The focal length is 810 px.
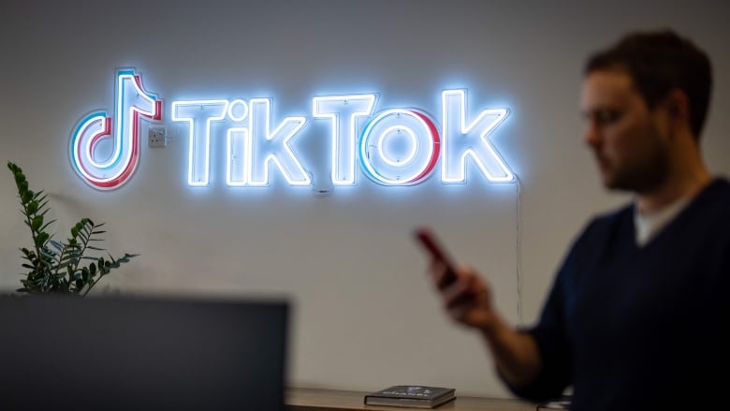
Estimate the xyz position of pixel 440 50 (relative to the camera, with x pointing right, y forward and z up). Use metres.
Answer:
(0.39, 4.19, 0.80)

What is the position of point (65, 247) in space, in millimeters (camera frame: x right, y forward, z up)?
(-1593, 4328, -224)

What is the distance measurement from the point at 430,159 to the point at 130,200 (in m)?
1.73

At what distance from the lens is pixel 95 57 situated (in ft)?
15.6

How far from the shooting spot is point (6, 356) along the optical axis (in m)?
1.12

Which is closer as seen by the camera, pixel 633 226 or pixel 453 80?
pixel 633 226

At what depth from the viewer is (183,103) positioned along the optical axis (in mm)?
4535

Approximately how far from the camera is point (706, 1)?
390cm

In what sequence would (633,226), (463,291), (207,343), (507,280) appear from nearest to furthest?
(207,343), (463,291), (633,226), (507,280)

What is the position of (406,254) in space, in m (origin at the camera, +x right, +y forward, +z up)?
(0.21, 4.15, -0.25)

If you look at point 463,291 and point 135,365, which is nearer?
point 135,365

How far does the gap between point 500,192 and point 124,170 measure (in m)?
2.10

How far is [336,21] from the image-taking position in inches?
173

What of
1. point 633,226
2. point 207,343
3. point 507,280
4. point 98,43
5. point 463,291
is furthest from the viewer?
point 98,43

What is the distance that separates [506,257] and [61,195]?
2.57 meters

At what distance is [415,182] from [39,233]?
79.6 inches

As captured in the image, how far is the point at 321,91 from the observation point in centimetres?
435

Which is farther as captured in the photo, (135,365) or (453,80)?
(453,80)

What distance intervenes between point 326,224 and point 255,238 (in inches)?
16.3

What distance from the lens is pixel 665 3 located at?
3936 mm

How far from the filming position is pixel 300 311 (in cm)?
431

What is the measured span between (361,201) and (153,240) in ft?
4.00

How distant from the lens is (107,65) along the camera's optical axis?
4.74m
